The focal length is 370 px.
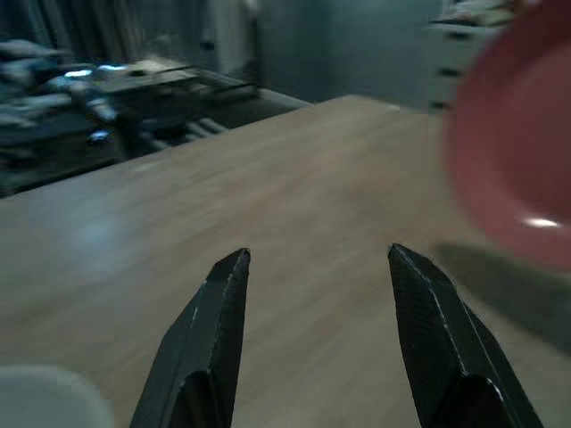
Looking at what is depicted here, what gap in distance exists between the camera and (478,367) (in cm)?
6.6

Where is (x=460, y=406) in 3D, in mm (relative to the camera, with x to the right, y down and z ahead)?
(31, 37, 69)

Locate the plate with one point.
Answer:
(517, 168)

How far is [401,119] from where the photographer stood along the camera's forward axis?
77.0 centimetres

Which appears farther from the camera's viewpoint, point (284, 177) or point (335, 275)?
point (284, 177)

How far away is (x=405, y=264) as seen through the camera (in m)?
0.097

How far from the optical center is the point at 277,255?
0.358 meters

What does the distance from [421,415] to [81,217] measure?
1.437 feet

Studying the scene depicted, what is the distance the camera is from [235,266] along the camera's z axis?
0.098 meters

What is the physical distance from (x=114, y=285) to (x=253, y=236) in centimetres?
13.9

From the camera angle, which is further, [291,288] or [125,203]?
[125,203]

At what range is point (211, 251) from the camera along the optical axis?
36.9 cm

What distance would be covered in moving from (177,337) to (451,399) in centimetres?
5.4

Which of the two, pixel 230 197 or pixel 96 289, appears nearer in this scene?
pixel 96 289

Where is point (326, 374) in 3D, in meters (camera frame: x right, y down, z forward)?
(0.022, 0.109, 0.246)

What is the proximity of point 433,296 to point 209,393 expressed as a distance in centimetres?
4.9

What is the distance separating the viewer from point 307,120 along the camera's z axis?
73.7 centimetres

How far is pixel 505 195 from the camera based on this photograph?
1.003ft
